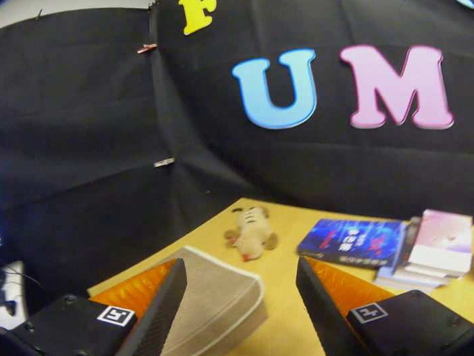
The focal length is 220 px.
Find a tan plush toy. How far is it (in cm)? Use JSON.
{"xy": [252, 238], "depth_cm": 60.4}
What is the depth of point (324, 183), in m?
0.80
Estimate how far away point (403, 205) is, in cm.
63.9
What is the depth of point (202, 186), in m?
1.16
